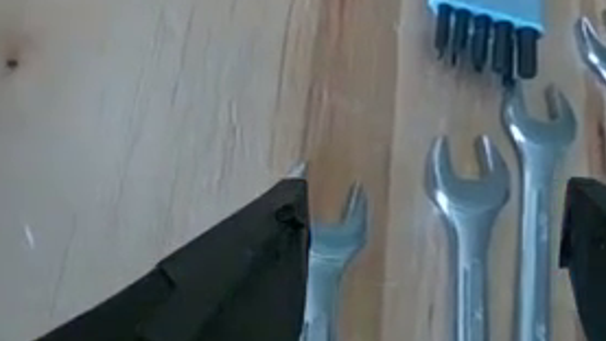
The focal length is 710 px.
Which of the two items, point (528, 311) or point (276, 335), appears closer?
point (276, 335)

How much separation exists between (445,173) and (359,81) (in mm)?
40

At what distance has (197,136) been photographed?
0.203m

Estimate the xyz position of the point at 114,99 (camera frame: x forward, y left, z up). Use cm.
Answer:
(19.9, 5.1, 2.0)

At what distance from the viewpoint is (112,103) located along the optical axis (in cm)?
19.8

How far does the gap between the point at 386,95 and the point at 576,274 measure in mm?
135

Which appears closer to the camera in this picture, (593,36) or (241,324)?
(241,324)

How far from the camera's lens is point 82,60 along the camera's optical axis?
0.655 ft

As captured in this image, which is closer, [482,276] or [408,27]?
[482,276]

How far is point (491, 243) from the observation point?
222mm

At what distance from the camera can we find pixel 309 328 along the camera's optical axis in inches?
7.59

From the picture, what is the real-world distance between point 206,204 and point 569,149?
0.132 meters

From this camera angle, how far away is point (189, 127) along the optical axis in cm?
20.3

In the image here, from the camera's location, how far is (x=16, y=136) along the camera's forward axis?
0.188m

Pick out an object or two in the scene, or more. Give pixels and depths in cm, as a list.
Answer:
- wrenches (471,265): 21.4 cm

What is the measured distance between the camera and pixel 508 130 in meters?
0.238

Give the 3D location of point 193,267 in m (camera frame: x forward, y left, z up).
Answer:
(0.077, 0.011, -0.010)

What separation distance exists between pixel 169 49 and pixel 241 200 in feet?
0.161
